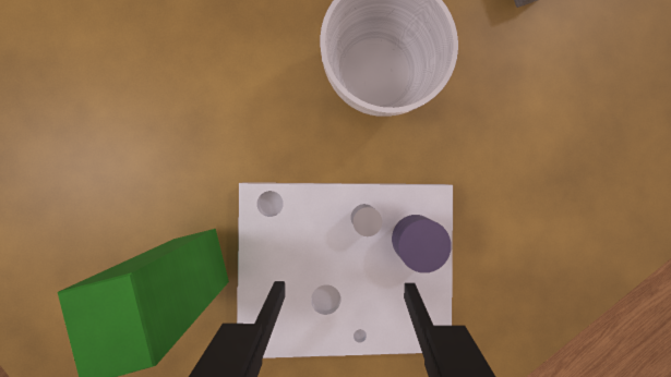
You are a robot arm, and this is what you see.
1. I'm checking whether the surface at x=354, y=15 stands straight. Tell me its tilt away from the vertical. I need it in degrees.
13 degrees
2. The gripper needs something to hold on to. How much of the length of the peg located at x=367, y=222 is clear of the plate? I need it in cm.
1.9 cm
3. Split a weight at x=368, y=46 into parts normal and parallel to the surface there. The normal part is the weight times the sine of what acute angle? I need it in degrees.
89 degrees
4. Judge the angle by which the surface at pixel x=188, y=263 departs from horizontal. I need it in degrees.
90 degrees
